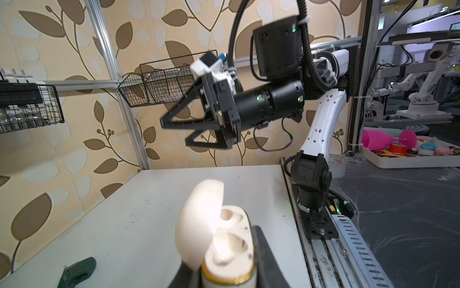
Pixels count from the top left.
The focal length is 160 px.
Camera directions only: what left/right, up/down and forward/back move takes the lid at (197,223) to the cream-white oval plastic charging case at (213,236)? [centimeters] Answer: right by 0.7, down by 0.5, back by 0.0
Is the lid narrow enough to grasp if the fingers open to 3.4 cm? Answer: yep
